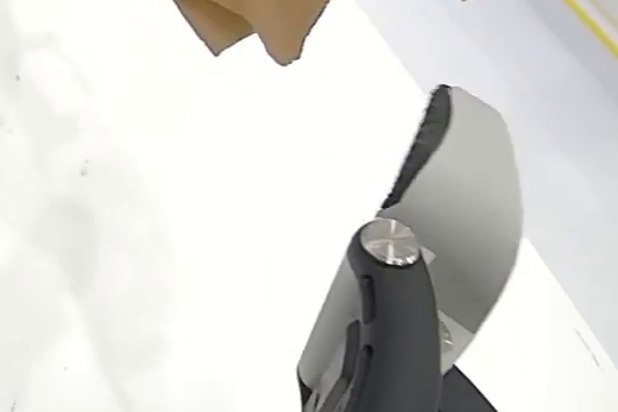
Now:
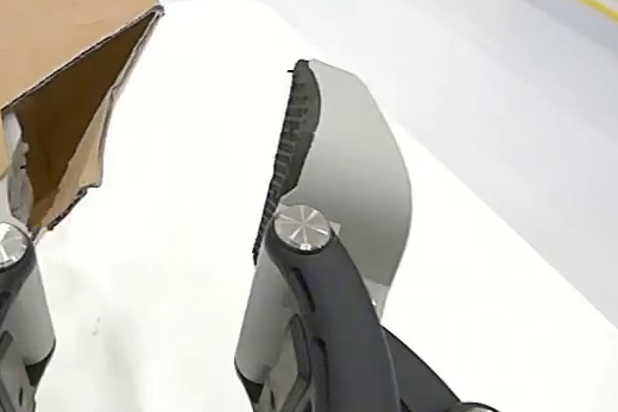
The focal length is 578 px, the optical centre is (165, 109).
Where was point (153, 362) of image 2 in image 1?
[143, 203]
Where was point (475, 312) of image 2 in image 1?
hidden
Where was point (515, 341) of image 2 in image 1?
hidden
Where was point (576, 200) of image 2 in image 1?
hidden
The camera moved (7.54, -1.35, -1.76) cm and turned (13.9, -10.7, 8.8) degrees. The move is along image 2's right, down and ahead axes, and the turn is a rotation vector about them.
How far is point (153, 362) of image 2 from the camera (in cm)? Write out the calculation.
Match in image 1: (143, 203)
Lens distortion: small
With the camera's turn undone = (143, 203) rotated by (-13.9, 10.7, -8.8) degrees = (282, 352)
Shift in x = 282 - 153 = 129 px
Pixels from centre = 282 - 165 = 117 px
Depth = (focal length × move right - pixels from centre × move ahead) / shift = (578 × 7.54 - 117 × (-1.76)) / 129 = (4358.12 - (-205.92)) / 129 = 4564.04 / 129 = 35.4 cm
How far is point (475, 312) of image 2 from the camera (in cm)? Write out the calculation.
Match in image 1: hidden, so can't triangulate
Depth by eye ≈ 40.4 cm
